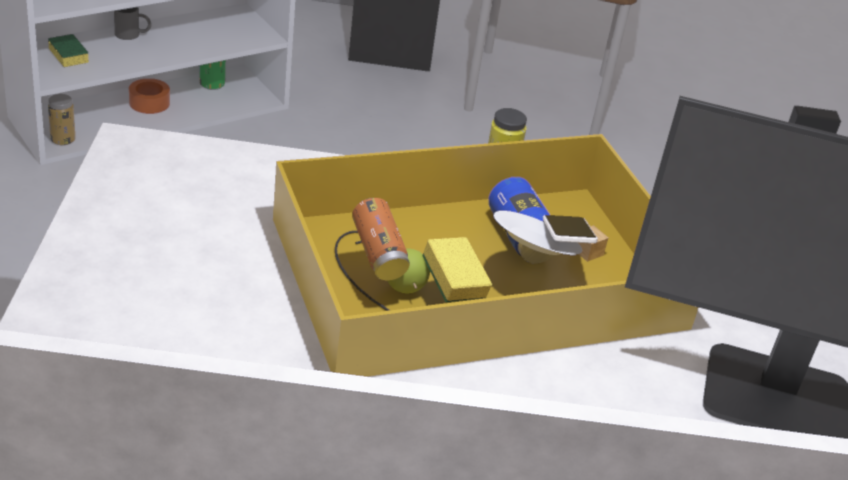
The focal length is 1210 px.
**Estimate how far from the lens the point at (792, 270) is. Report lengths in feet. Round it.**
~6 feet

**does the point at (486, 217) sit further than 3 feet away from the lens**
yes

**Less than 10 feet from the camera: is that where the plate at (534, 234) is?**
yes

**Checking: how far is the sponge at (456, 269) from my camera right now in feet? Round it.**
~6 feet

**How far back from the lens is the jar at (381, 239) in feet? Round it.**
~6 feet

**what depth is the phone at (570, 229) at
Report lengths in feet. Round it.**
~6 feet

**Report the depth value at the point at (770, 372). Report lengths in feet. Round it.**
~6 feet

